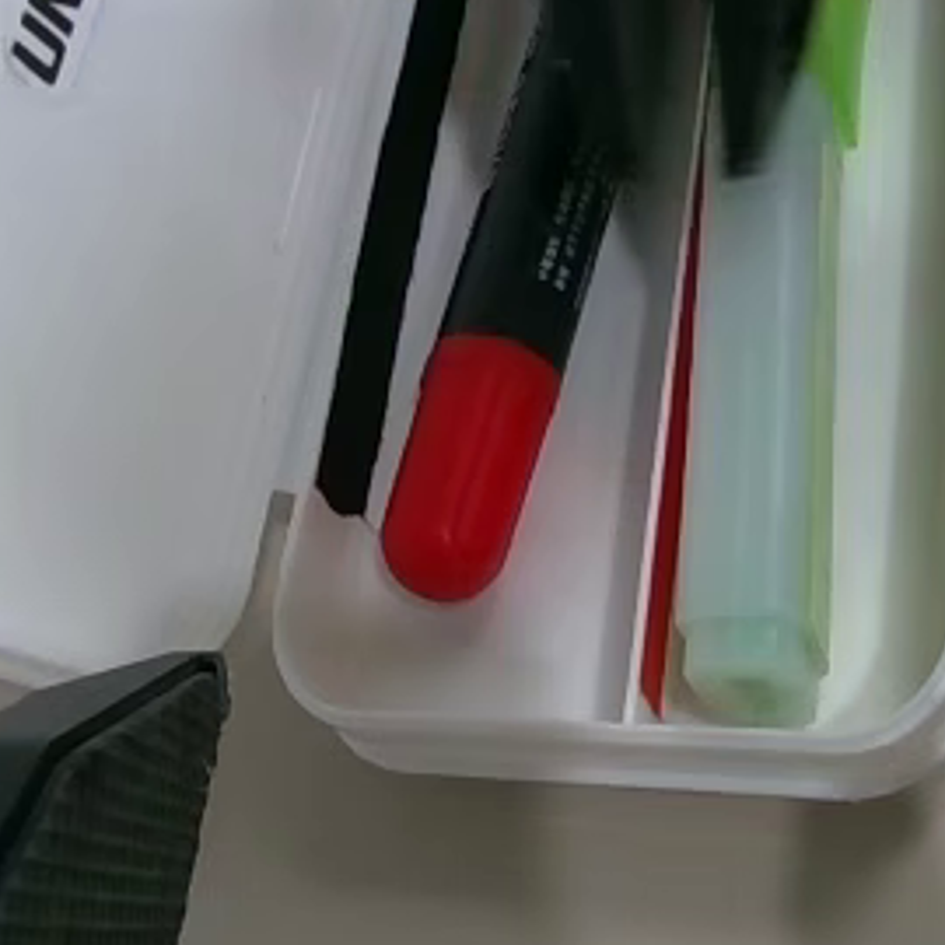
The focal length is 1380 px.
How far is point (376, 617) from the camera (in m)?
0.17
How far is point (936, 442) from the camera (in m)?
0.16
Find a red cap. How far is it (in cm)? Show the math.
Pixel: (488, 390)
Edge pixels: (430, 596), (503, 340)
Span in the image = √((503 - 430)² + (596 - 340)²) = 266 px
True span ≈ 3.1 cm
Distance from the camera = focal length · true span / span in the image = 1380 · 3.1 / 266 = 16.1 cm
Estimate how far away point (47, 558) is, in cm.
14.4
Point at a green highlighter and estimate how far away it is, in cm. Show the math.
Pixel: (761, 397)
Edge pixels: (697, 320), (833, 328)
Span in the image = √((833 - 697)² + (328 - 320)²) = 136 px
True span ≈ 1.5 cm
Distance from the camera = focal length · true span / span in the image = 1380 · 1.5 / 136 = 15.2 cm
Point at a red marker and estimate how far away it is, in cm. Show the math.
Pixel: (544, 215)
Edge pixels: (450, 303), (571, 341)
Span in the image = √((571 - 450)² + (341 - 303)²) = 127 px
True span ≈ 1.5 cm
Distance from the camera = focal length · true span / span in the image = 1380 · 1.5 / 127 = 16.3 cm
